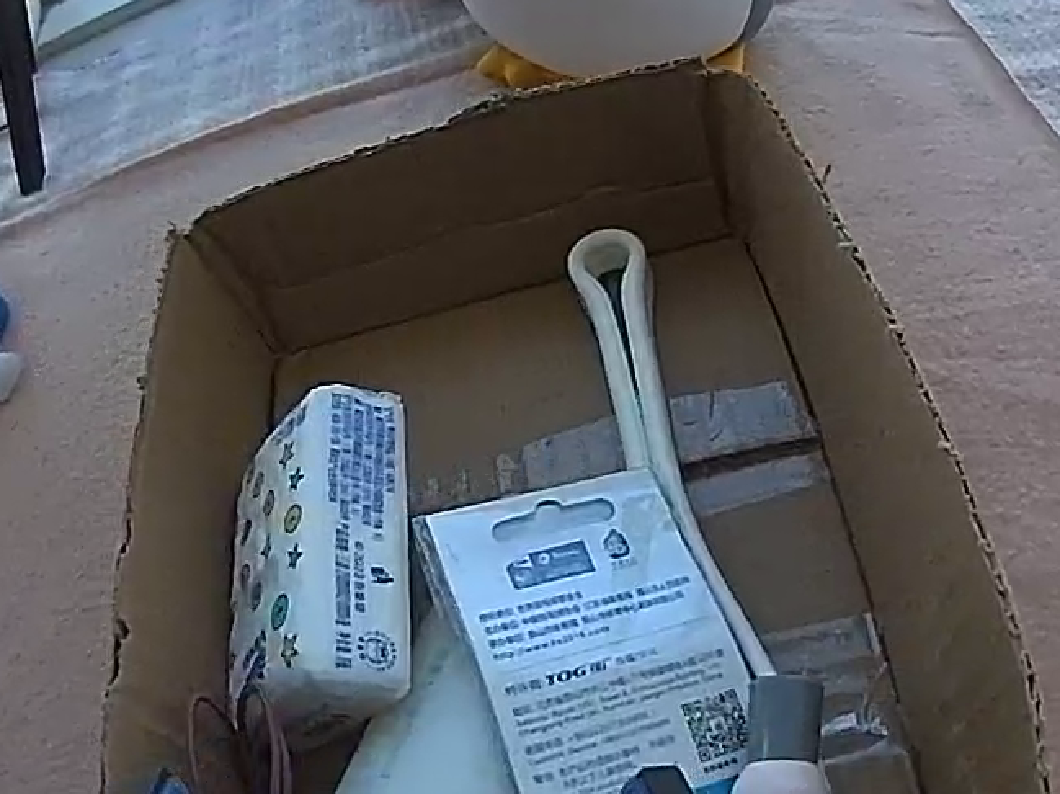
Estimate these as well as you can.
Q1. Horizontally in the camera view, the space between the long white massager and the tissue pack lies on which side of the long white massager, right or left?
A1. Left.

Q2. Counting sideways only, which of the tissue pack or the long white massager sits farther from the right side of the frame?
A2. The tissue pack.

Q3. To tow the open cardboard box located at column 967, row 541 closer to the centre of the photo, which side of it should the rope be tied to, right or left?
A3. Left.

Q4. Which side of the open cardboard box located at column 967, row 541 would you tap to send it away from the middle of the picture, left or right?
A4. Left.

